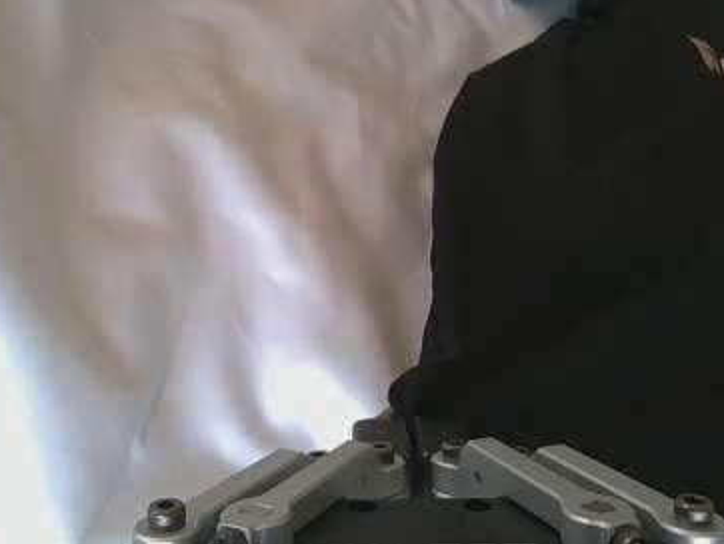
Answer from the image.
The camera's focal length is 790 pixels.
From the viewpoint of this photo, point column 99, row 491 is 20.3 centimetres away.
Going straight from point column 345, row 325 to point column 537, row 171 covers 13.2 centimetres.
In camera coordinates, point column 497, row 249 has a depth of 30.6 centimetres.
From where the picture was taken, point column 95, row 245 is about 22.9 centimetres away.
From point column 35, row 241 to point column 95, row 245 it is 1.7 centimetres.
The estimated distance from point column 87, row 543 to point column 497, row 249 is 17.9 centimetres.
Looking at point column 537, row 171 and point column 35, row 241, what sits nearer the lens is point column 35, row 241.
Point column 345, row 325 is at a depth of 26.4 centimetres.
